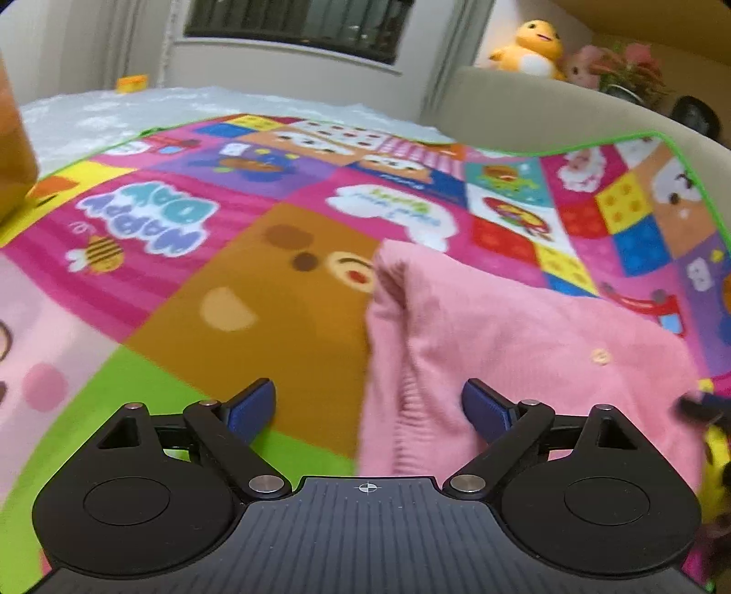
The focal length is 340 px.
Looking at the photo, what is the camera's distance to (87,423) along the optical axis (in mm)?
108

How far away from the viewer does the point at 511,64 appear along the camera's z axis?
1009mm

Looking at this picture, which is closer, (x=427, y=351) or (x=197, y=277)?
(x=427, y=351)

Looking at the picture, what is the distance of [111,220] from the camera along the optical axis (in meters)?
0.222

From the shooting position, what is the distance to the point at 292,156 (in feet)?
1.472

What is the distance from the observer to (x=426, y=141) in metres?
0.840

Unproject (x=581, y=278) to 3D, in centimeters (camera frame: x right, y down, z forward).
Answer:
(28.8, -3.2, 39.3)

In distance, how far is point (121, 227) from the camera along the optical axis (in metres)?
0.222

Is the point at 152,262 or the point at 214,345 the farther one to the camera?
the point at 152,262

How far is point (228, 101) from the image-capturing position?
2.654 ft

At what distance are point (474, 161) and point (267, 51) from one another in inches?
65.79

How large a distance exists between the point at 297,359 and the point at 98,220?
219 millimetres

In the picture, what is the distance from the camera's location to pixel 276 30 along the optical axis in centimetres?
157.5

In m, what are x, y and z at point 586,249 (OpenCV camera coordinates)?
(0.371, -0.090, 0.487)

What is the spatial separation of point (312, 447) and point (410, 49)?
2270mm

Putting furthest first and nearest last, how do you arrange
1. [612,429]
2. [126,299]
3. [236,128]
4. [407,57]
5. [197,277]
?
[407,57] > [236,128] > [197,277] > [126,299] > [612,429]

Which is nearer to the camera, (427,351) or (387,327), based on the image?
(427,351)

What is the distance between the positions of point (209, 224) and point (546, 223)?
543 mm

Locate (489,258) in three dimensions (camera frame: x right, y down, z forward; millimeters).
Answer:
(134, -49, 359)

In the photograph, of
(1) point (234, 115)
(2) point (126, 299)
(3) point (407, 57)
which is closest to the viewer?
(2) point (126, 299)

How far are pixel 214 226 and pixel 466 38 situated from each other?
2011 mm

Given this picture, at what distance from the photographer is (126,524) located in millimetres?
40

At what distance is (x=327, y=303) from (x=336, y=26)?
89.62 inches
